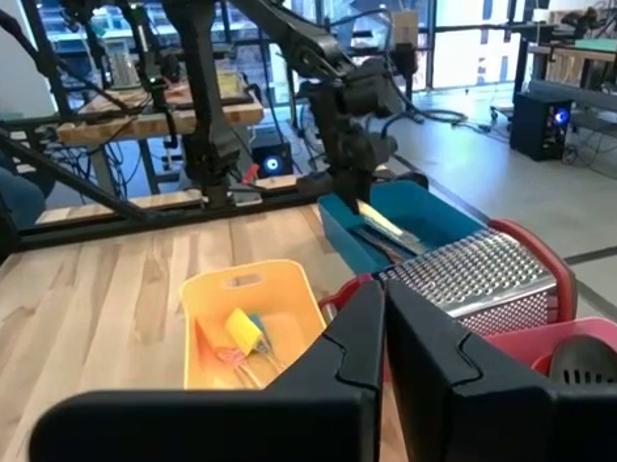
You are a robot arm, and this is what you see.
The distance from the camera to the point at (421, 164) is 345.1cm.
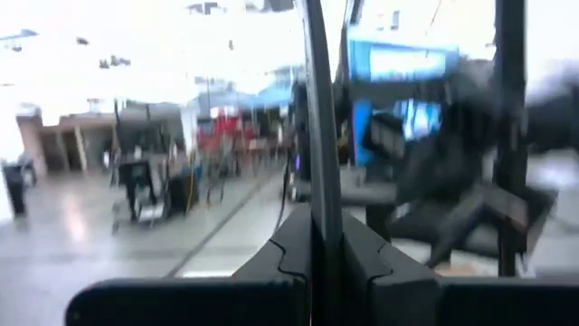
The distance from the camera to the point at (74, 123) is 472.7cm.
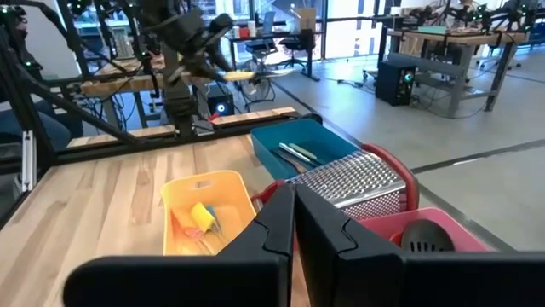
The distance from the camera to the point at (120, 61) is 201.7cm.
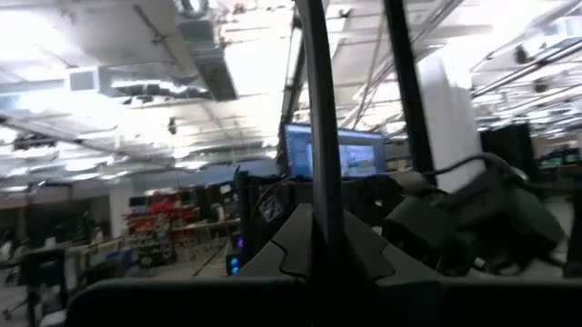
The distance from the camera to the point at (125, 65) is 347.7cm.
